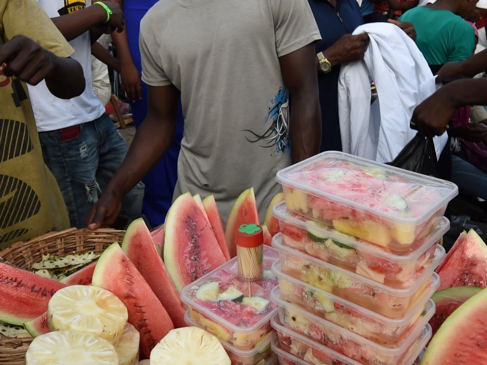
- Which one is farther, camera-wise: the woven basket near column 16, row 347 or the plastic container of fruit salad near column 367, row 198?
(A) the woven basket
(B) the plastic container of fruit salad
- (A)
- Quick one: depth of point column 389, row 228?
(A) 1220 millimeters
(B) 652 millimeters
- (B)
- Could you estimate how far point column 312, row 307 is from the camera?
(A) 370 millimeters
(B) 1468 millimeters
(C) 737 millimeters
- (C)
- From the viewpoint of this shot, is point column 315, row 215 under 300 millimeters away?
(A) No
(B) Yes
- (A)
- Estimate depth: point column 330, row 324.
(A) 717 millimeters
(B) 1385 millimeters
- (A)
